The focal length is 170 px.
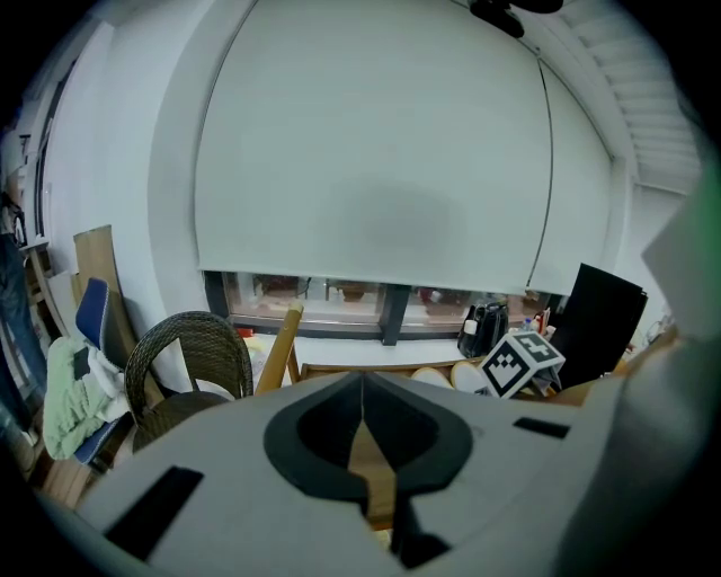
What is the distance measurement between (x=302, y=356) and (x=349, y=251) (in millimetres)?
525

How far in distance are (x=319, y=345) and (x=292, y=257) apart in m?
0.462

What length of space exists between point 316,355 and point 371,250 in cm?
54.1

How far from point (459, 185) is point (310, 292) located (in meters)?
0.963

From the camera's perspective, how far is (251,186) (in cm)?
49.4

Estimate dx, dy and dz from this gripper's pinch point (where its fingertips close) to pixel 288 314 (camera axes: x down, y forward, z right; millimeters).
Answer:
(-4, 193, -141)

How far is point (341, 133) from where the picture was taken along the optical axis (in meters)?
0.463

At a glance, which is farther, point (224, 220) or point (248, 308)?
point (248, 308)

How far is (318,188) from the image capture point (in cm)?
53.0

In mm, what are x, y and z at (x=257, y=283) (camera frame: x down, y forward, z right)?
(-33, 1035, -685)

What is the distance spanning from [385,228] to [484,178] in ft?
1.670

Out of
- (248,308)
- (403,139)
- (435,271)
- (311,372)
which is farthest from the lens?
(248,308)

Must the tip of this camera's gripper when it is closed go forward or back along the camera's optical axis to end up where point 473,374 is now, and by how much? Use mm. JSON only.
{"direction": "forward", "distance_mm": 235}

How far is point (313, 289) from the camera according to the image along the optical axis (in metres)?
1.041

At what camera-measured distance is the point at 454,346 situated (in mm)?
917

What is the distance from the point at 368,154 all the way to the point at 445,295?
3.346 ft

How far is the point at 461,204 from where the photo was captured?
0.596 m

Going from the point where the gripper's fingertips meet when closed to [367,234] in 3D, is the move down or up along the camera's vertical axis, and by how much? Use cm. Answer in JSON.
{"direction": "up", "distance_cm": 25.1}

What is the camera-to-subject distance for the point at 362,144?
486 mm

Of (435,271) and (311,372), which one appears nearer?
(311,372)

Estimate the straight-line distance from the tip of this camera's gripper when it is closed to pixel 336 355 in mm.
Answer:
733

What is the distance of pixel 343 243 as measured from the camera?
2.010 ft

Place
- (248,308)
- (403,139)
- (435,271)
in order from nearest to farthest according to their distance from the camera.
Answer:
(403,139)
(435,271)
(248,308)

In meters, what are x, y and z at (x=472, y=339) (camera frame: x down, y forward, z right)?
(0.279, 0.805, 0.609)

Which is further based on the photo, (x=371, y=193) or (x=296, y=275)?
(x=296, y=275)

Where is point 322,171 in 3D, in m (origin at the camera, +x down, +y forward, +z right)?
(-0.400, 0.509, -0.128)

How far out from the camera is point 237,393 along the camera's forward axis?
43.4 cm
